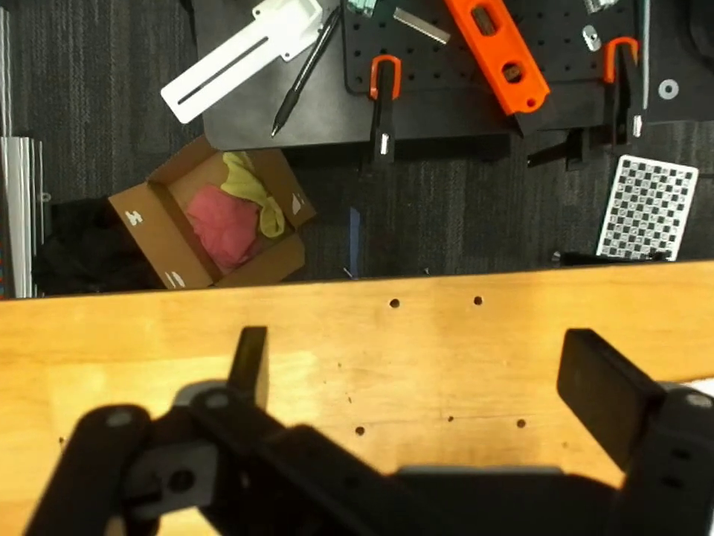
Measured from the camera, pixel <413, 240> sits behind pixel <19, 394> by 98 cm.
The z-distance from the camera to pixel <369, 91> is 55 cm.
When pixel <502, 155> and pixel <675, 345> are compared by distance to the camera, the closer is pixel <675, 345>.
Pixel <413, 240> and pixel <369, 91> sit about 97 cm from each other.
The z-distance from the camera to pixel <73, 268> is 133 cm.
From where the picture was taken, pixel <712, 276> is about 55 cm away.
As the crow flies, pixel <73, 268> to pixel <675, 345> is 129 cm.
